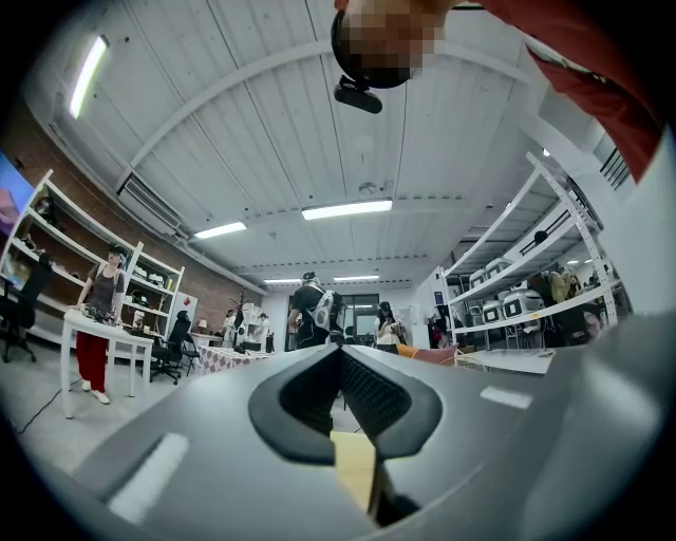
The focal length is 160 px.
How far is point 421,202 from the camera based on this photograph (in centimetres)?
208.7

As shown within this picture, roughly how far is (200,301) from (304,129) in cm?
431.7

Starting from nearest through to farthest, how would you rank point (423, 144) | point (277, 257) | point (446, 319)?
point (423, 144) < point (277, 257) < point (446, 319)

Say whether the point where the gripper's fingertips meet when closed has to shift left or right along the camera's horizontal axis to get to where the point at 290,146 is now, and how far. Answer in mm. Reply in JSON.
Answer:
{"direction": "left", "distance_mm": 489}

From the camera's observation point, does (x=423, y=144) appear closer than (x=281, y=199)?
Yes

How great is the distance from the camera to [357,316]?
5570 mm

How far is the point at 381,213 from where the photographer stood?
2482 millimetres

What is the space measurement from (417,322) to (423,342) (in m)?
0.693

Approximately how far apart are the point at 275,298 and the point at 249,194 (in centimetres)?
439.2

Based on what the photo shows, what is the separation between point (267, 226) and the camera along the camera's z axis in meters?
2.794

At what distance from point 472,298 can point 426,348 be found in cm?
339.2

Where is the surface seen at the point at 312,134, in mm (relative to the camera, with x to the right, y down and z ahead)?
(-231, -1401, 1383)

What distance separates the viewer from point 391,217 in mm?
2547

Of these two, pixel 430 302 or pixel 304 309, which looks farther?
pixel 430 302

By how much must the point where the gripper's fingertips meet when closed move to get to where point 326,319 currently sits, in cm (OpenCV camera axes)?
(-7.3, 41.3, 127.3)

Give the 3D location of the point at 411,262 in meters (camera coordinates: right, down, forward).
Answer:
(1.988, -0.128, 3.862)

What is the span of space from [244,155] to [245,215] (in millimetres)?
1152

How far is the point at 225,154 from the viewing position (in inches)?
57.90

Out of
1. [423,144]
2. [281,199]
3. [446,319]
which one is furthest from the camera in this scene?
[446,319]

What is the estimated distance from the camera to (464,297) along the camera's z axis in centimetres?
161.7

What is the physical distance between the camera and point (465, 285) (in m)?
5.154

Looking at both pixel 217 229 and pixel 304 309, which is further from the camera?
pixel 217 229

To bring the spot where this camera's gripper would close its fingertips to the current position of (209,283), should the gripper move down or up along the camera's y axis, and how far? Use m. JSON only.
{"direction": "down", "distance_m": 0.385}

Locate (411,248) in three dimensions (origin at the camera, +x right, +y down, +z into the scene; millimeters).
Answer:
(1780, -432, 3449)

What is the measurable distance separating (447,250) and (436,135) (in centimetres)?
296.1

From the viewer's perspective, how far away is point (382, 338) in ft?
8.038

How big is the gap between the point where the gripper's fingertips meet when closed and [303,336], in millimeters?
1364
